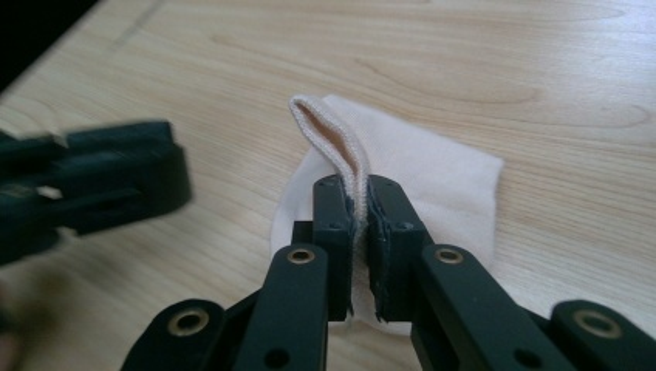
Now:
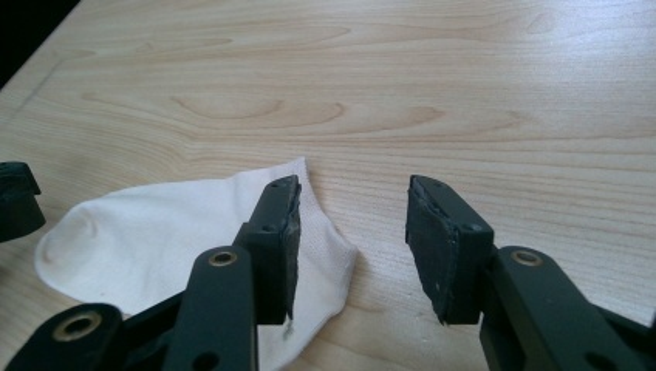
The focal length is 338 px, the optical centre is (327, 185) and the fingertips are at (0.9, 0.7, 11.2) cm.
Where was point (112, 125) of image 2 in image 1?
[268, 81]
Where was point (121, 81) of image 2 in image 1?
[268, 27]
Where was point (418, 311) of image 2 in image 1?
out of view
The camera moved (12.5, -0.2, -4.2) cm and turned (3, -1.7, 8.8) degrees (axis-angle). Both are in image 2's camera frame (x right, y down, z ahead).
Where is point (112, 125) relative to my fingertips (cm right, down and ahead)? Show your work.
Same point in image 1: (268, 81)
Lens distortion: small
Without the rotation = (268, 81) rotated by (-3, 1.7, -8.8) degrees = (265, 110)
Shift in x = 265 - 112 = 153 px
Pixels from centre = 265 - 327 = -62 px
Depth = (focal length × move right - pixels from centre × move ahead) / shift = (338 × 12.5 - (-62) × (-4.2)) / 153 = (4225 - 260.4) / 153 = 3964.6 / 153 = 25.9 cm
Right of the camera ≈ -16.7 cm
Down from the camera ≈ -4.6 cm
From the fingertips = (right, down, depth) - fingertips = (-16.7, -4.6, 25.9) - (0.9, 0.7, 11.2) = (-17.6, -5.3, 14.7) cm
Between the fingers? no
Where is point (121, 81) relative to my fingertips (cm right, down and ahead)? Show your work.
Same point in image 1: (268, 27)
Lens distortion: small
Without the rotation = (268, 27) rotated by (-3, 1.7, -8.8) degrees = (258, 59)
Shift in x = 258 - 121 = 137 px
Pixels from centre = 258 - 327 = -69 px
Depth = (focal length × move right - pixels from centre × move ahead) / shift = (338 × 12.5 - (-69) × (-4.2)) / 137 = (4225 - 289.8) / 137 = 3935.2 / 137 = 28.7 cm
Right of the camera ≈ -17.7 cm
Down from the camera ≈ -8.9 cm
From the fingertips = (right, down, depth) - fingertips = (-17.7, -8.9, 28.7) - (0.9, 0.7, 11.2) = (-18.6, -9.6, 17.5) cm
Between the fingers? no
